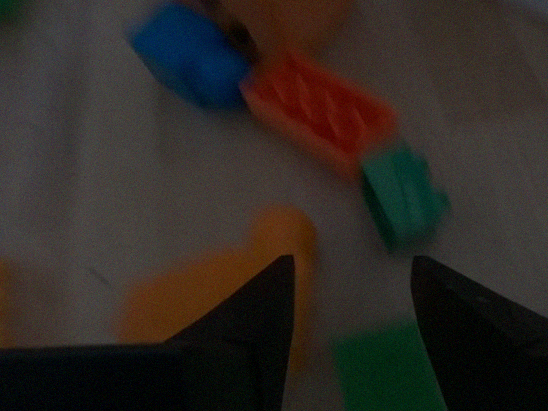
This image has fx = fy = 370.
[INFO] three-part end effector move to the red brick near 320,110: Left: 11 millimetres, up: 39 millimetres, forward: 71 millimetres.
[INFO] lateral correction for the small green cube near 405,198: Right: 20 millimetres.
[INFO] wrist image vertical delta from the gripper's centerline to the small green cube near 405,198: Up: 13 millimetres.
